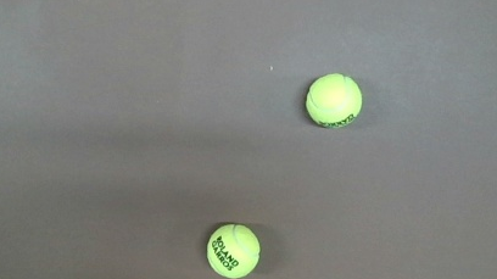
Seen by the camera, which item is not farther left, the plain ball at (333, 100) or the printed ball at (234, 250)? The plain ball.
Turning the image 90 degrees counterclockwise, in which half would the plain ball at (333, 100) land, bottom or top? Top.
